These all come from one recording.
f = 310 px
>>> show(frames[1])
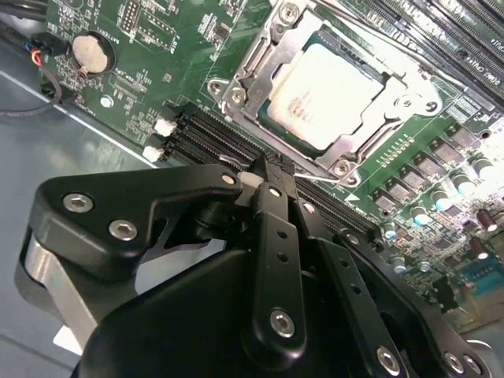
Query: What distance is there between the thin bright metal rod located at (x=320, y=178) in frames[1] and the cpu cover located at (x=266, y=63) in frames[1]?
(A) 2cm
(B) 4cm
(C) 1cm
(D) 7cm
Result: (D)
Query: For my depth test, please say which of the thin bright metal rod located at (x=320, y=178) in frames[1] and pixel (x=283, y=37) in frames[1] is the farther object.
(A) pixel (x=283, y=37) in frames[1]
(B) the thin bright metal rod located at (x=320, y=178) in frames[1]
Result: (B)
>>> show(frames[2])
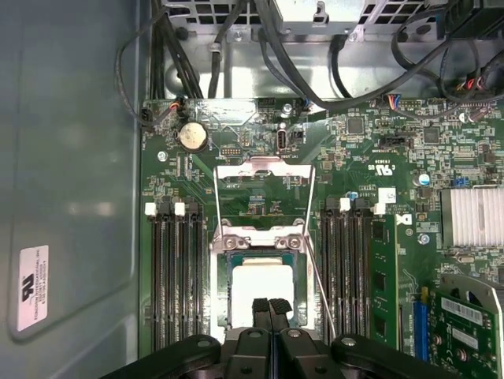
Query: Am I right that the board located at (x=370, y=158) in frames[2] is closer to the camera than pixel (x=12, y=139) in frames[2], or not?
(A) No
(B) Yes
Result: (A)
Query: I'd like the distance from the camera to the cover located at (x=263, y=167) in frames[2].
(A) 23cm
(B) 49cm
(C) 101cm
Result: (A)
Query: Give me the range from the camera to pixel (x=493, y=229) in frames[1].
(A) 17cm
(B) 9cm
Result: (A)
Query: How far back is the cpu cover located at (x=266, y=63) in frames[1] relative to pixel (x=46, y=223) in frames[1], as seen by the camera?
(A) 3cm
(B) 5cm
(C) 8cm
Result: (C)
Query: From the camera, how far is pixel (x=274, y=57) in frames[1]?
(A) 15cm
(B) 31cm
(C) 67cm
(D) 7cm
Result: (A)
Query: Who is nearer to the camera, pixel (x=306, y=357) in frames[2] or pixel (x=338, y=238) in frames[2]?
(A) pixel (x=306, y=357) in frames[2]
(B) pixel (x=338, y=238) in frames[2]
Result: (A)
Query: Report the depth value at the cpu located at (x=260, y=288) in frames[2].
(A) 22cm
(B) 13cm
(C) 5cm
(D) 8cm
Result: (A)
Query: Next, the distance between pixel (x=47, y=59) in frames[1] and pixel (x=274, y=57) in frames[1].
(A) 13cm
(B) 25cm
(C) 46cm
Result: (A)
